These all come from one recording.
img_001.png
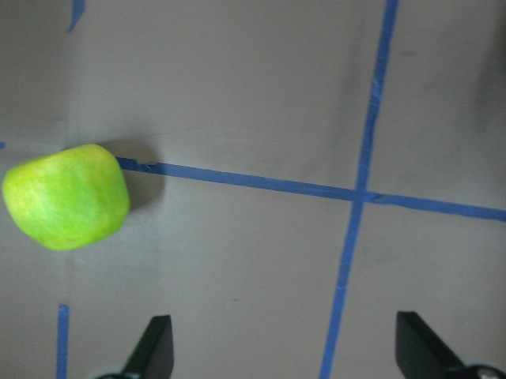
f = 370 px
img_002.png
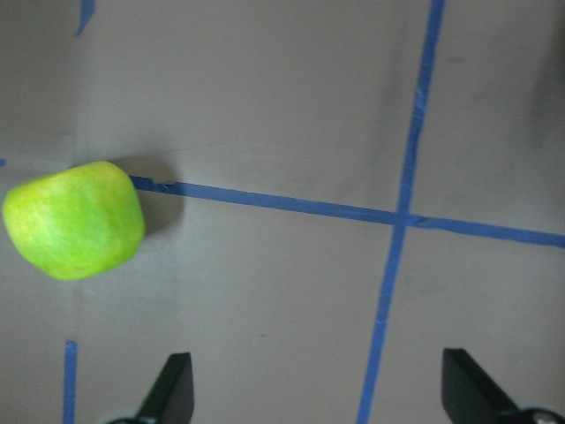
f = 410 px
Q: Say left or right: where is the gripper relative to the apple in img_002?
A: Right.
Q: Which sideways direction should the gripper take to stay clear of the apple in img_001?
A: Right.
